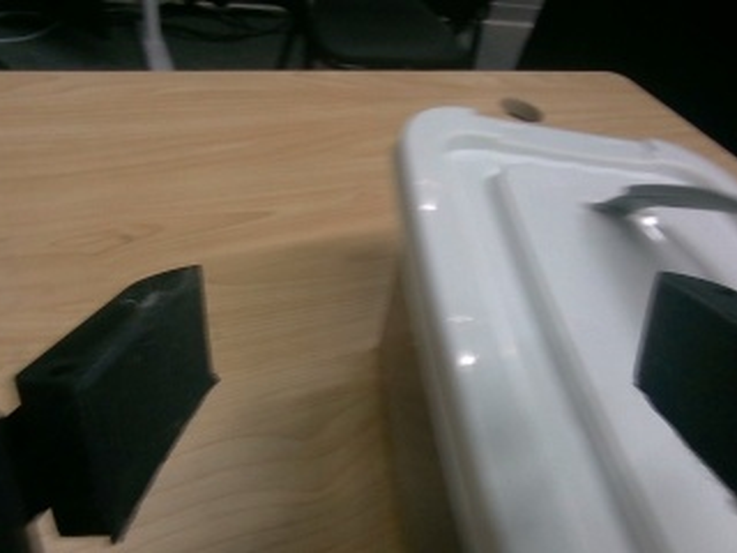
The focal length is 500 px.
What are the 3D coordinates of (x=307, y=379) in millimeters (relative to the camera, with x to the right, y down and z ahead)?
(-32, 54, 265)

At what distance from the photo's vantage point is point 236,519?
213 millimetres

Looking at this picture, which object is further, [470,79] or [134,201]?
[470,79]

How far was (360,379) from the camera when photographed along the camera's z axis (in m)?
0.272

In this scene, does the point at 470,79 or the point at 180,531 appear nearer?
the point at 180,531

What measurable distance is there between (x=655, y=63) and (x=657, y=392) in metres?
1.132

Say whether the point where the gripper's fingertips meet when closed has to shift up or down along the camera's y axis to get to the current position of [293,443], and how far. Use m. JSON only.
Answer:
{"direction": "down", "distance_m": 0.073}

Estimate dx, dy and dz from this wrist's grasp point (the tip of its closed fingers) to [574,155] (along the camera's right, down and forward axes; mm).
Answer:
(83, -63, 114)

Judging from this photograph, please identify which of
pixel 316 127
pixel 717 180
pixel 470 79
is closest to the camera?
pixel 717 180

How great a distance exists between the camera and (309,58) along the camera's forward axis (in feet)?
3.477

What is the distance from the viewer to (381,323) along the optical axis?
0.301 metres

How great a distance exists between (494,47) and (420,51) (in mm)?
653

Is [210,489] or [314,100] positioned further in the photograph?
[314,100]

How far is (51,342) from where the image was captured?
249 millimetres

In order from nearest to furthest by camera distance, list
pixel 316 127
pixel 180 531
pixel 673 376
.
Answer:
1. pixel 673 376
2. pixel 180 531
3. pixel 316 127

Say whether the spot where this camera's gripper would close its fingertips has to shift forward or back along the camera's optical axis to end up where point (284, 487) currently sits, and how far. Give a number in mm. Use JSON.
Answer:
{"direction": "forward", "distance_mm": 113}

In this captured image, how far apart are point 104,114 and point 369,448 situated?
320mm

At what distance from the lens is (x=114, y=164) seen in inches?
13.62

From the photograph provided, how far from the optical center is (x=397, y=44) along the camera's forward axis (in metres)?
1.060

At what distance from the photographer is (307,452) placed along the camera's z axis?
0.784ft

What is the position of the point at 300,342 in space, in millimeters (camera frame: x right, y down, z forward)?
(-38, 37, 280)

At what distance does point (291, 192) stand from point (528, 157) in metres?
0.192

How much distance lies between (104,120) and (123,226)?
4.67 inches

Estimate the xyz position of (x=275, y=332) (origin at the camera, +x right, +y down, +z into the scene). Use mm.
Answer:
(-52, 32, 281)

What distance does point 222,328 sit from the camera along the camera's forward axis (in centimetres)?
27.5

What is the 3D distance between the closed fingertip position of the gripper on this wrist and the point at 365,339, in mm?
180
